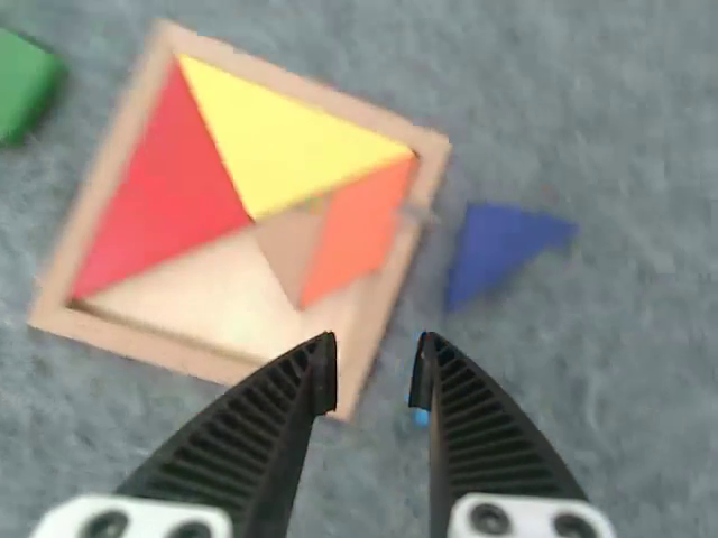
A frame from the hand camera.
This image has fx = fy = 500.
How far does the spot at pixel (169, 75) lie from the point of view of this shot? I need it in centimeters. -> 20.4cm
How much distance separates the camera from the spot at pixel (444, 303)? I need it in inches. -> 8.7in
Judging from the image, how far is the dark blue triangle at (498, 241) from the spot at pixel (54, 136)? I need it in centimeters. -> 18.6cm
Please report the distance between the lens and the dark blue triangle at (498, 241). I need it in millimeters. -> 224mm
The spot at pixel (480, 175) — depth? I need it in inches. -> 8.9in
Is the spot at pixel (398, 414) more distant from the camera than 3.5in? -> yes
